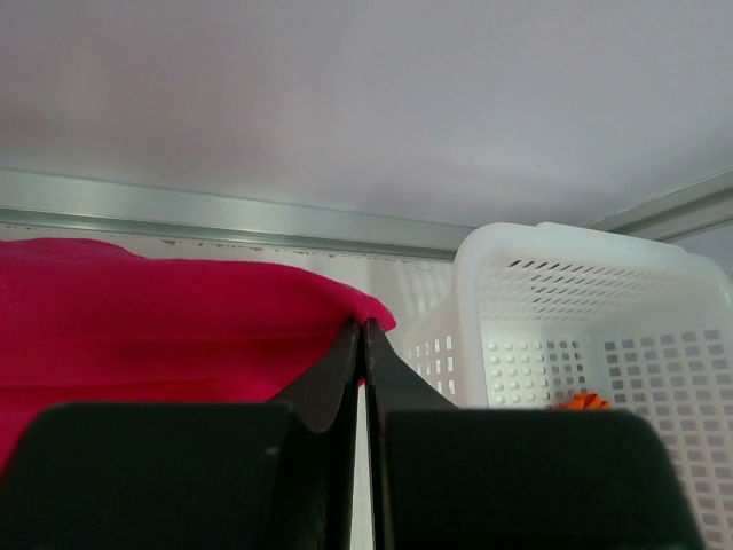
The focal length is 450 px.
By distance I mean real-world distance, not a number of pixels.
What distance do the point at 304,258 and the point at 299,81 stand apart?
12.0cm

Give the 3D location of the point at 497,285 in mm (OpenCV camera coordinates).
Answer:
(75, 7, 262)

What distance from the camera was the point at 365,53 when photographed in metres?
0.17

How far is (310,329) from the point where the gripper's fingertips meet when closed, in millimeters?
19

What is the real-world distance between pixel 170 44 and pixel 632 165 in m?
0.28

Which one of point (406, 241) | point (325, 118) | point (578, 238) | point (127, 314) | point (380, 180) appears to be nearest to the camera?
point (127, 314)

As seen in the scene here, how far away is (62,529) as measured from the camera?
0.03 m

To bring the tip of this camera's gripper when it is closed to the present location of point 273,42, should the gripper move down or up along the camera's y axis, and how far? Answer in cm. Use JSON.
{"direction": "up", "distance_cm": 10.1}

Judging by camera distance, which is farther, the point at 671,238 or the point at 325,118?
the point at 671,238

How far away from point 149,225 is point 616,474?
26.2cm

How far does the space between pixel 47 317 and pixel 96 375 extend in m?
0.02

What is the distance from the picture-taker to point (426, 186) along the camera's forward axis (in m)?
0.29

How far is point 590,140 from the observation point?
0.25 metres

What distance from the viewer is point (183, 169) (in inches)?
9.58

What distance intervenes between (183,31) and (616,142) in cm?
23.0

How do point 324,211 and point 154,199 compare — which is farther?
point 324,211

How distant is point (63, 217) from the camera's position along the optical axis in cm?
22.9

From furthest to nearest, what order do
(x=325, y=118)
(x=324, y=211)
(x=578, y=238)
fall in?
(x=324, y=211)
(x=578, y=238)
(x=325, y=118)

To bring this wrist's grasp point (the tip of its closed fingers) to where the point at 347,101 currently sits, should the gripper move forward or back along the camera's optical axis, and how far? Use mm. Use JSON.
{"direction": "forward", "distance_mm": 49}

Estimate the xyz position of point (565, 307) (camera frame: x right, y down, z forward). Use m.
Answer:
(0.144, 0.024, 0.326)

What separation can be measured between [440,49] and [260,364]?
0.444 ft

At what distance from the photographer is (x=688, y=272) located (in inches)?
11.93

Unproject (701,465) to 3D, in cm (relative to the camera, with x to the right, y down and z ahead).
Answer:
(23.9, 13.7, 31.8)

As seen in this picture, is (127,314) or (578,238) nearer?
(127,314)

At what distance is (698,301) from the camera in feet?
1.06

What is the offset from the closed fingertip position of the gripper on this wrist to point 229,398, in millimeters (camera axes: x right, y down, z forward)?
(-46, 26, 10)

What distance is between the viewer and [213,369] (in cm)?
15.6
